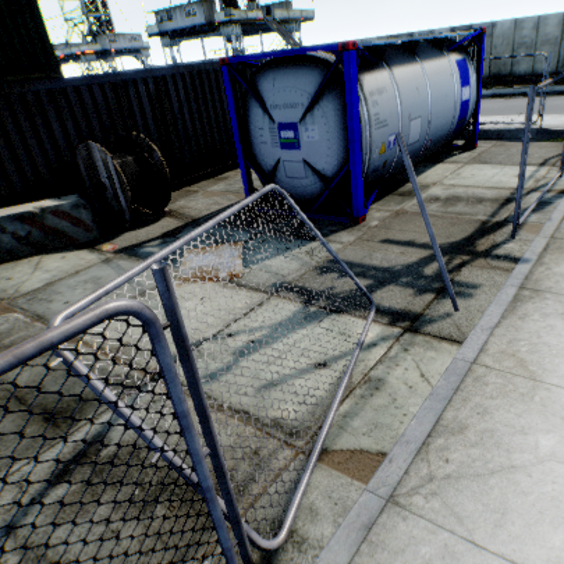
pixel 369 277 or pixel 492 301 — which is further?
pixel 369 277

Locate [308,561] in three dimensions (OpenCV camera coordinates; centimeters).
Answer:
(18, 186, 284)

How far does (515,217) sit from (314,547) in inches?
232

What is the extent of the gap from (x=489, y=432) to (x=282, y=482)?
1.78 meters

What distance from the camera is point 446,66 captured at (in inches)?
422

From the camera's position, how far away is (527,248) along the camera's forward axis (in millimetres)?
6576

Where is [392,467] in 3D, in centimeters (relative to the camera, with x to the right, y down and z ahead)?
(88, 148, 340)

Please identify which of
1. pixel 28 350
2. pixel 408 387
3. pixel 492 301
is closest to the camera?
pixel 28 350

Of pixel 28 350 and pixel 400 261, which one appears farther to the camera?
pixel 400 261

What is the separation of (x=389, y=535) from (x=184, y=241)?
107 inches

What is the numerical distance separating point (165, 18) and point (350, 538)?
2054 inches

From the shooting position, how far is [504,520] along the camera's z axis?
286 centimetres

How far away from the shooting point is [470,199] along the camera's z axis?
894 centimetres

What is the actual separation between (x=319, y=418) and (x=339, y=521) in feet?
3.47

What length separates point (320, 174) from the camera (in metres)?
8.70

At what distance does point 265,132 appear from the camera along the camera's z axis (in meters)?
9.10

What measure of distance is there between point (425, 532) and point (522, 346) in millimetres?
2492

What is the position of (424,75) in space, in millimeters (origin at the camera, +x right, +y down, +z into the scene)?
(3141, -4475, 9815)

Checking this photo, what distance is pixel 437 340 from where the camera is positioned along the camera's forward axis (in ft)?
15.8

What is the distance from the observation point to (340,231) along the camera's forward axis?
27.2 ft

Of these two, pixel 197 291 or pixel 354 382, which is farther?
pixel 197 291

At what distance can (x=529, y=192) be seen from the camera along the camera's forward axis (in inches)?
349

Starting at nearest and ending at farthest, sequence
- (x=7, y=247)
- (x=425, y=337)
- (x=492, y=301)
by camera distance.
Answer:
(x=425, y=337) → (x=492, y=301) → (x=7, y=247)
